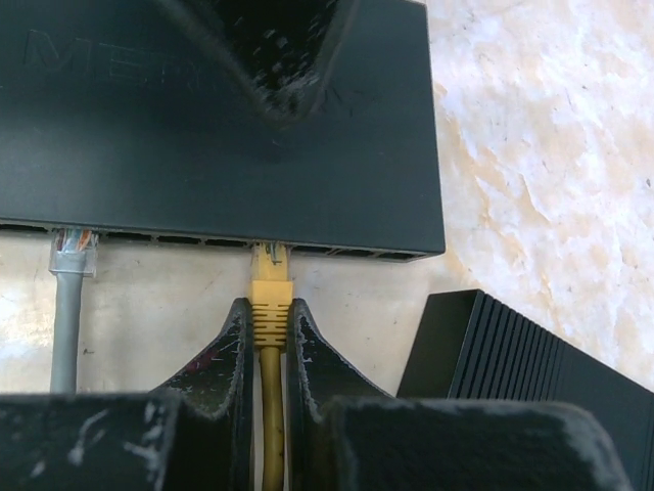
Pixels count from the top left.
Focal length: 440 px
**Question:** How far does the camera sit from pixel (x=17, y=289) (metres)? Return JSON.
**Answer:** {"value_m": 0.124}

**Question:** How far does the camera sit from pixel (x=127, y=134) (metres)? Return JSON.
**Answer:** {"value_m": 0.121}

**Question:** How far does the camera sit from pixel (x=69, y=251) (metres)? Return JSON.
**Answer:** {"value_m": 0.117}

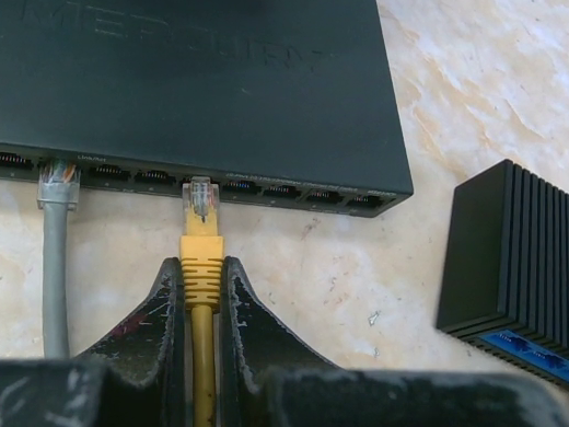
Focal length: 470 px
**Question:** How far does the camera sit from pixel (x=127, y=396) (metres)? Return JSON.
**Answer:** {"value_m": 0.038}

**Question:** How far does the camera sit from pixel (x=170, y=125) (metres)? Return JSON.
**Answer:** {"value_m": 0.142}

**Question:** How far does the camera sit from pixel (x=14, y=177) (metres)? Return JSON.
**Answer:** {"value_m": 0.138}

